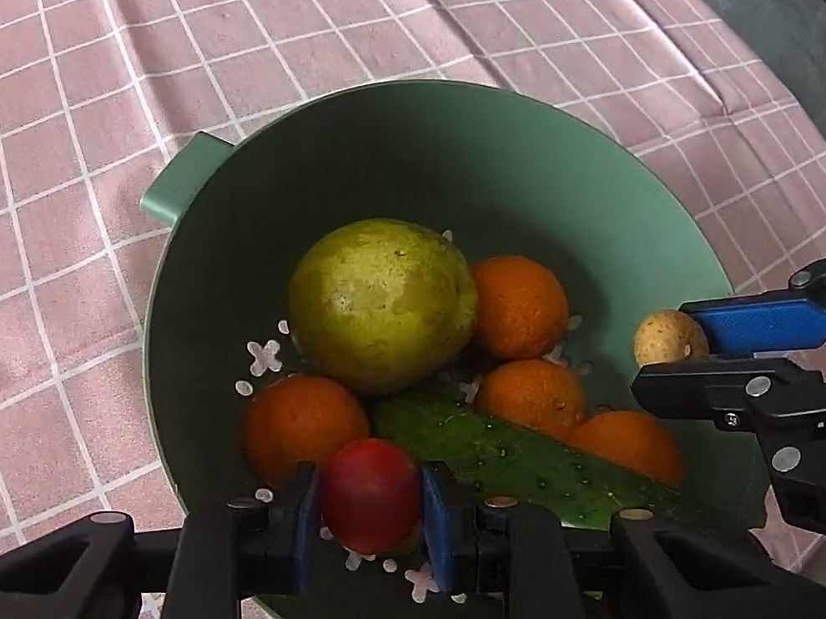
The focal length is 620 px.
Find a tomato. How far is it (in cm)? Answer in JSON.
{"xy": [372, 481], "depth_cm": 13.8}
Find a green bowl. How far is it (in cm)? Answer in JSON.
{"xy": [497, 169], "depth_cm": 23.6}
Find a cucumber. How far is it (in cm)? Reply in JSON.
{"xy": [492, 455], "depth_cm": 17.8}
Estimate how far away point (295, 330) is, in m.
0.212
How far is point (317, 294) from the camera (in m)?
0.198
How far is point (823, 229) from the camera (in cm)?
33.9
